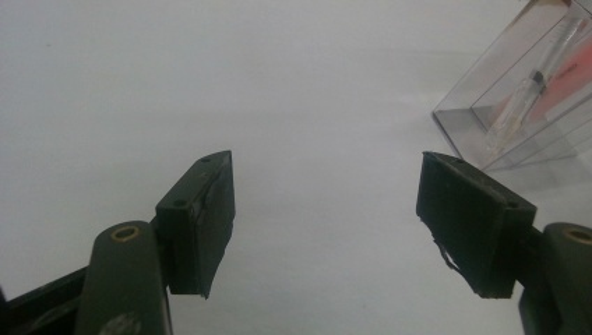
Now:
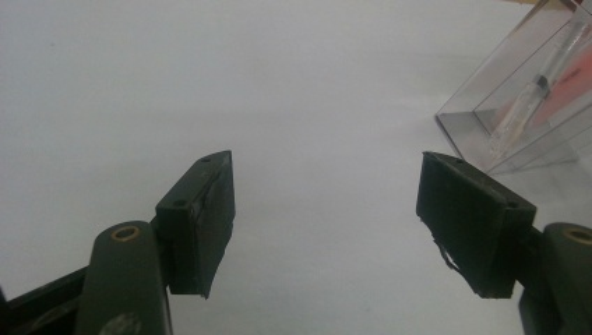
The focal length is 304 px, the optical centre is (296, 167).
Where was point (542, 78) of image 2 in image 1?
[538, 74]
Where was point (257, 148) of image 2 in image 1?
[254, 147]
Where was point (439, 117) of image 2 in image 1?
[436, 115]
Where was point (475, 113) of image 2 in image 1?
[472, 110]
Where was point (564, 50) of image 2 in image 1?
[560, 46]
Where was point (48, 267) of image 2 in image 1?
[47, 267]
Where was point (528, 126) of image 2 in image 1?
[525, 122]
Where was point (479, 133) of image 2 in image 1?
[477, 129]
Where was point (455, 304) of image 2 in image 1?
[453, 301]
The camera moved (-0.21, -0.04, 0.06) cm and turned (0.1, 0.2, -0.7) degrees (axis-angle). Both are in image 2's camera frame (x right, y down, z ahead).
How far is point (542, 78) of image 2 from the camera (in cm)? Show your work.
In image 1: (538, 74)
Lens distortion: small
Without the rotation = (538, 74) rotated by (-0.1, -0.2, 0.7) degrees = (537, 78)
Parallax in x = 537 − 542 = -5 px, too small to triangulate
Estimated depth ≈ 17.8 cm
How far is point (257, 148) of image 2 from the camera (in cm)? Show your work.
In image 1: (254, 147)
Lens distortion: small
Without the rotation = (254, 147) rotated by (-0.1, -0.2, 0.7) degrees = (253, 147)
Parallax in x = 253 − 257 = -4 px, too small to triangulate
Estimated depth ≈ 17.7 cm
